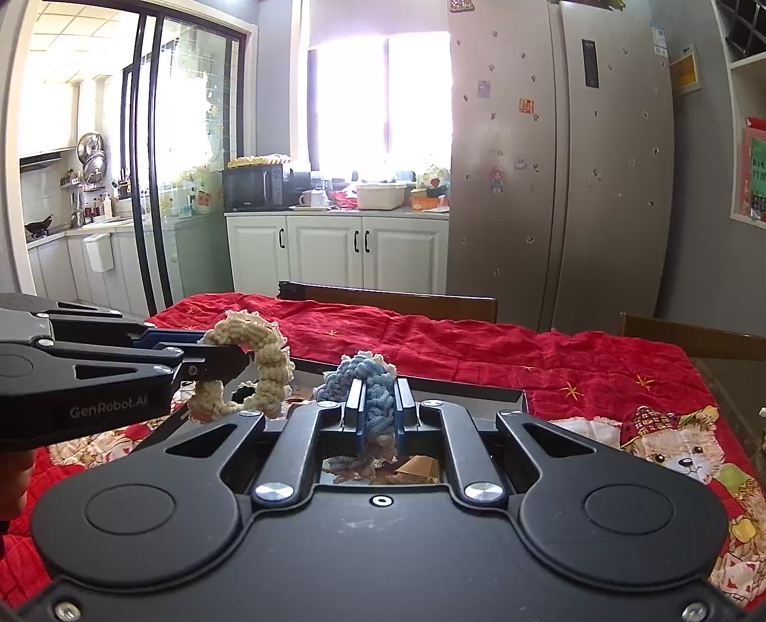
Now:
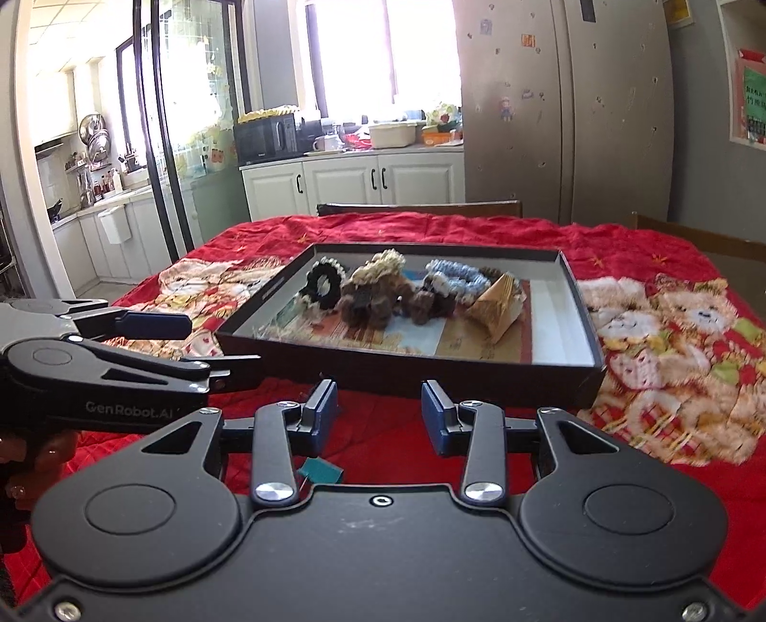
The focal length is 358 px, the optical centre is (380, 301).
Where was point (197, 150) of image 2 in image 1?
[184, 190]
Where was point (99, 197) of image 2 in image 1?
[89, 220]
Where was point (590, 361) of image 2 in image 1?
hidden
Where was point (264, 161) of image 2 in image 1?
[249, 209]
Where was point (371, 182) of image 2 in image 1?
[354, 244]
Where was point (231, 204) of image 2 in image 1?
[213, 250]
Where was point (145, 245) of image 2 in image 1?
[126, 278]
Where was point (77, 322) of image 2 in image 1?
moved
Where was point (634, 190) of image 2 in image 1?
[624, 269]
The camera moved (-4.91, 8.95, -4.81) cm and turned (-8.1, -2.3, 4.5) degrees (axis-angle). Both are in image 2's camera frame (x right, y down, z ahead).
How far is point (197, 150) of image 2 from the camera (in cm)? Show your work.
In image 1: (184, 190)
Lens distortion: too large to triangulate
Depth ≈ 179.9 cm
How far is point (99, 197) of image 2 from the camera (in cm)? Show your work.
In image 1: (89, 220)
Lens distortion: too large to triangulate
Depth ≈ 268.0 cm
